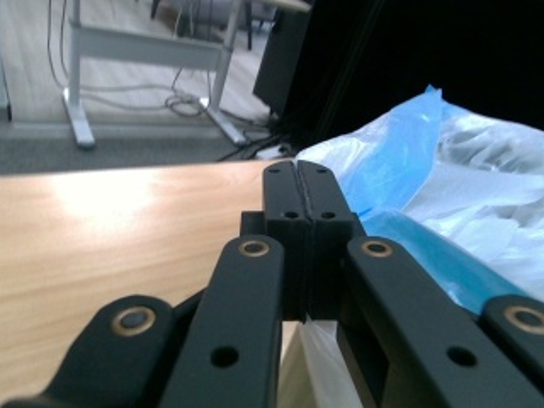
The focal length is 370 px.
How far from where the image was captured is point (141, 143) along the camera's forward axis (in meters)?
1.68

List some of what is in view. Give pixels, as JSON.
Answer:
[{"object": "bag", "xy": [507, 204]}]

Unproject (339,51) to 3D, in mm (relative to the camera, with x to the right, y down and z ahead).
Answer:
(303, -686, 1658)

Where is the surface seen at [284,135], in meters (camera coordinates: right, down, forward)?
(0.072, -0.387, 2.079)

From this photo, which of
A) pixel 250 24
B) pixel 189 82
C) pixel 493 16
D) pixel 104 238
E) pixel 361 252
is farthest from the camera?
pixel 250 24

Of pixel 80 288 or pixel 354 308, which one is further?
pixel 80 288

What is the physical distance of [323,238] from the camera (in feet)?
0.28

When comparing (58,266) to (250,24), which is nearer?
(58,266)

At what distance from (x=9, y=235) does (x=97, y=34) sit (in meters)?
1.54

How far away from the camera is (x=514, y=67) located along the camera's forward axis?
1.13 m

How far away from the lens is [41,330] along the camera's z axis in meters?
0.28

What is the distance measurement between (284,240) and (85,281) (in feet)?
0.97

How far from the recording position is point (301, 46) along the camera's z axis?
1.69 m

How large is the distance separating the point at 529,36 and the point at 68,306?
1345mm

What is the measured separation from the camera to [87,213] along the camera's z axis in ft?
1.27

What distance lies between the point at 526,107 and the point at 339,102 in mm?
715

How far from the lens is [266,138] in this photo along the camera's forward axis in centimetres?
208.2

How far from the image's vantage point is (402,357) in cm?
5.5
